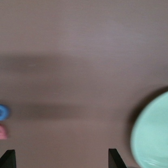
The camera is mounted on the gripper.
the mint plate at (156, 136) L/R of the fingertips: right
forward gap from the jaw tips along the approach axis to the mint plate at (156, 136): 5.7 in
